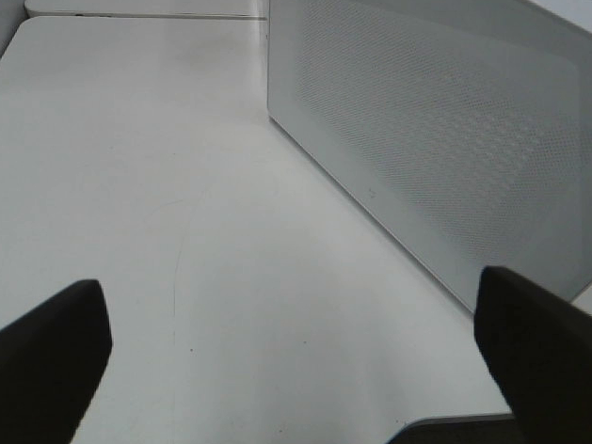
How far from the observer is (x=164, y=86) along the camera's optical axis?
1.960 feet

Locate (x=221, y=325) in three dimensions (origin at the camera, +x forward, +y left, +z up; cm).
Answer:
(39.5, 6.2, -8.7)

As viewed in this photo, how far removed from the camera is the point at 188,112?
0.567 m

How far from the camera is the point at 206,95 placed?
23.25 inches

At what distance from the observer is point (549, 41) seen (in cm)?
24.6

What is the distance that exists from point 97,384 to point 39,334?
0.031 meters

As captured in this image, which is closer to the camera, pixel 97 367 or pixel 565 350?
pixel 565 350

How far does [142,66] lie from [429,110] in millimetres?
435

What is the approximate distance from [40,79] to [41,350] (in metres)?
0.609

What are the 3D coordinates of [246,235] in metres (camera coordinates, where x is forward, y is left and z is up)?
(0.455, 0.049, -0.013)

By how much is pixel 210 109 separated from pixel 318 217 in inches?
8.34

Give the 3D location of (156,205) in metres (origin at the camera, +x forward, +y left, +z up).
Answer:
(0.473, 0.142, 0.017)

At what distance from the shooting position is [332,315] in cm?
40.7

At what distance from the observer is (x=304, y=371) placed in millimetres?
375

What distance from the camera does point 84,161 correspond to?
50.6 cm

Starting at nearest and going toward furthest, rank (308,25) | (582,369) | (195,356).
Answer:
(582,369) → (195,356) → (308,25)

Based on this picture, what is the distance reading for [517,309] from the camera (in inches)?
4.09

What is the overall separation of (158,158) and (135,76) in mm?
163

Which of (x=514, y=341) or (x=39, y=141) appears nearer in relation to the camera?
(x=514, y=341)

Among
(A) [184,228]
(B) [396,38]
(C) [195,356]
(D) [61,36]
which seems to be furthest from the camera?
(D) [61,36]

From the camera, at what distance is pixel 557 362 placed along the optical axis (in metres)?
0.091

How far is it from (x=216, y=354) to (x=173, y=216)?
5.95 inches

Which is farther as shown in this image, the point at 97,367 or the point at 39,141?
the point at 39,141
